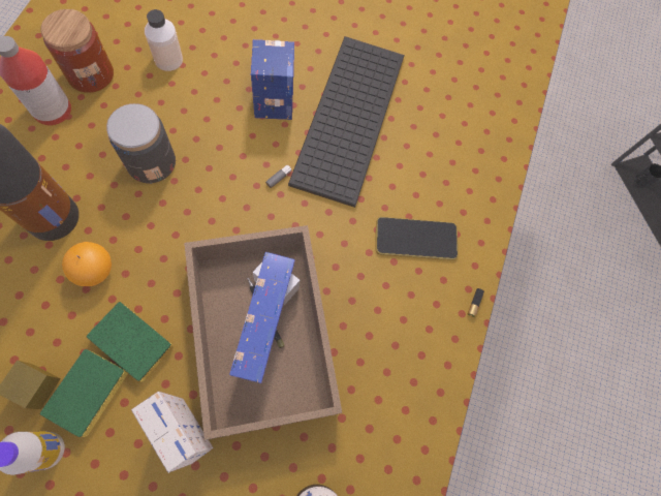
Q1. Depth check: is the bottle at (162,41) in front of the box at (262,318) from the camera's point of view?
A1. no

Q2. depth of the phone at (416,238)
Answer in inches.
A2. 36.8

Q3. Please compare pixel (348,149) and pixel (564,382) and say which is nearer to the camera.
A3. pixel (348,149)

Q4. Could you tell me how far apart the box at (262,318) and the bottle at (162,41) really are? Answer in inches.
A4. 21.6

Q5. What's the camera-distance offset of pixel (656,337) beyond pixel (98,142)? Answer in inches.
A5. 37.3

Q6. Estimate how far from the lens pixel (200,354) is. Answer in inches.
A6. 30.3

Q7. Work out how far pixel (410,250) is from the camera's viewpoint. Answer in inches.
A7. 36.5

